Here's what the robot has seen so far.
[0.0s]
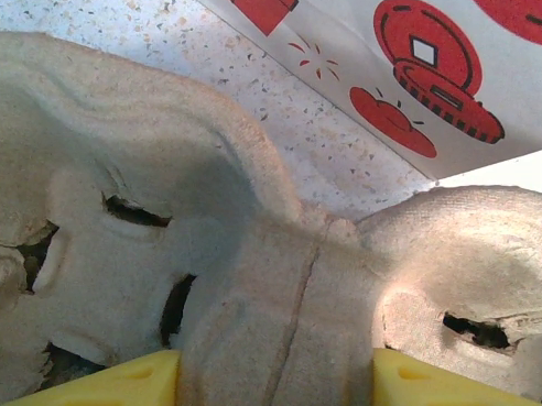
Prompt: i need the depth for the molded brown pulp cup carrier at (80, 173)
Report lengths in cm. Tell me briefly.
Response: 12.3 centimetres or so.

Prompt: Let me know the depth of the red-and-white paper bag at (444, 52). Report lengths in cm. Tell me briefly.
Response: 11.0 centimetres.

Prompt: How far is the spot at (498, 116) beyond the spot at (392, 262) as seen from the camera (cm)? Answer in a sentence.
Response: My estimate is 2.3 centimetres.

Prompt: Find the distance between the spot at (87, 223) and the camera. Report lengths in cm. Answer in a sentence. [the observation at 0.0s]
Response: I'd say 12.9 centimetres.

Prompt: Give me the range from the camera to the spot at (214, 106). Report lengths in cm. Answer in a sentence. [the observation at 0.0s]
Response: The depth is 9.6 centimetres.

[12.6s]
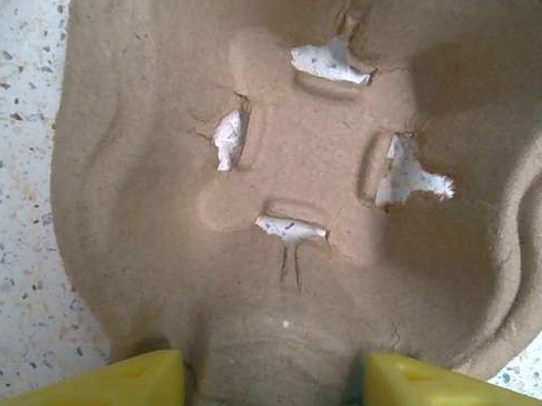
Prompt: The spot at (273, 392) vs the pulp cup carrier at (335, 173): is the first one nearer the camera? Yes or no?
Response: yes

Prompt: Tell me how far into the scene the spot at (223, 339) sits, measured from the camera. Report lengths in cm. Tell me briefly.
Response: Somewhere near 8.2 centimetres.

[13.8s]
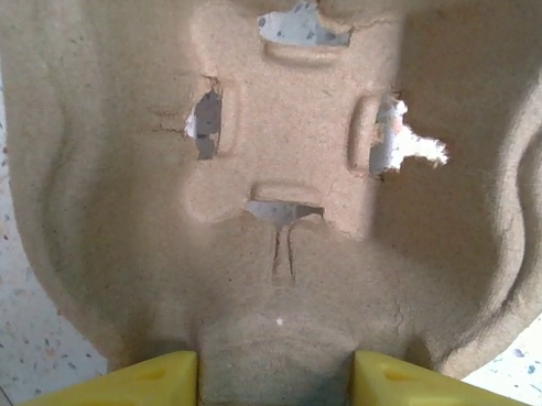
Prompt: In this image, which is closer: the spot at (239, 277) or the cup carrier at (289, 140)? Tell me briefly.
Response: The spot at (239, 277), I think.

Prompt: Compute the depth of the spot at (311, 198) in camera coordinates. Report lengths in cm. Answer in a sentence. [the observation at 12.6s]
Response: It's 12.6 centimetres away.

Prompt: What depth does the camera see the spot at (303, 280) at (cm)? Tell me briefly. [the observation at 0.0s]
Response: 9.1 centimetres, roughly.

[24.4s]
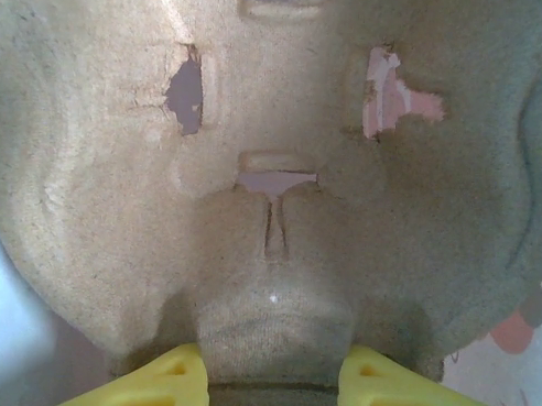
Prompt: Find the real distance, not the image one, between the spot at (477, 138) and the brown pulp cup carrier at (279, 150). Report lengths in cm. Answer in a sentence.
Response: It comes to 4.5 centimetres.

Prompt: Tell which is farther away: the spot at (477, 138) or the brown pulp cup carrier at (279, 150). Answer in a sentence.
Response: The brown pulp cup carrier at (279, 150), it's more distant.

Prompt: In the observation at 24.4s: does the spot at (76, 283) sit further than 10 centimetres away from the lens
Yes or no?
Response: no

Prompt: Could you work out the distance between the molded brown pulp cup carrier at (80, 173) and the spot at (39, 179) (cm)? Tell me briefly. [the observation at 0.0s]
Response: Looks like 1.1 centimetres.

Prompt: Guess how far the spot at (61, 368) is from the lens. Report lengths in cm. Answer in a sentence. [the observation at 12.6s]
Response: The camera is 13.3 centimetres from the spot at (61, 368).

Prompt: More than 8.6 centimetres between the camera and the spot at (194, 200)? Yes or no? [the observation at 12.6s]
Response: yes

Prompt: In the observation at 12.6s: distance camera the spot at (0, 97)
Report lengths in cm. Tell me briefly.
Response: Roughly 12.2 centimetres from the viewpoint.

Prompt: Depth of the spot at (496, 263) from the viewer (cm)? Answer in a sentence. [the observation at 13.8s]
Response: The depth is 7.8 centimetres.

